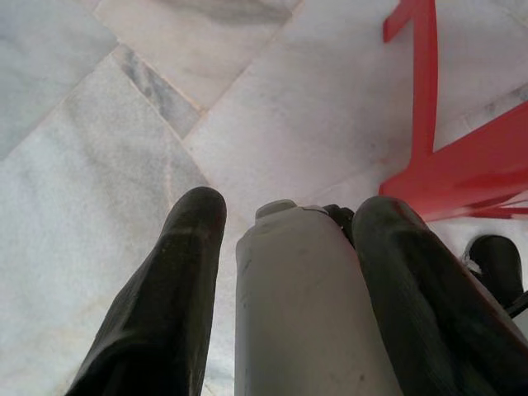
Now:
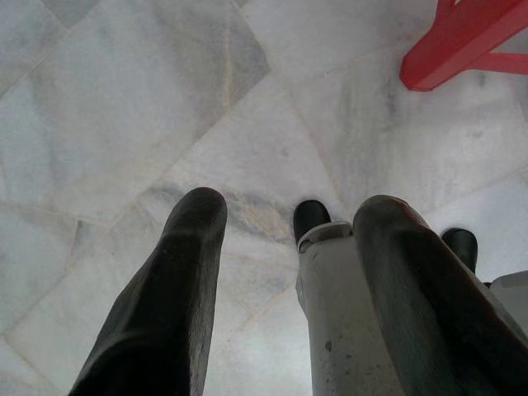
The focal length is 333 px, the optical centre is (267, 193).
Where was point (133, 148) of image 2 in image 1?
[60, 313]
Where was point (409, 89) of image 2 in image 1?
hidden
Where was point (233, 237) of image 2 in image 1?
out of view
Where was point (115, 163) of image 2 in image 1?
[38, 334]
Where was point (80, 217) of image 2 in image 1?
out of view
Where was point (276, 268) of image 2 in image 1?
out of view
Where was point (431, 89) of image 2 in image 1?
hidden
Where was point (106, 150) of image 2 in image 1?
[27, 318]
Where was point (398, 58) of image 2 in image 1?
[374, 185]
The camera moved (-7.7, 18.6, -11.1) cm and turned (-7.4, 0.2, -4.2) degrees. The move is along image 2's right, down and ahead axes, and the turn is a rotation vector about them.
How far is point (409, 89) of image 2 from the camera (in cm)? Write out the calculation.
In image 1: hidden, so can't triangulate
Depth ≈ 60.0 cm
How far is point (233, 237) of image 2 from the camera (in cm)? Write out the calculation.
In image 1: out of view, so can't triangulate
Depth ≈ 63.6 cm
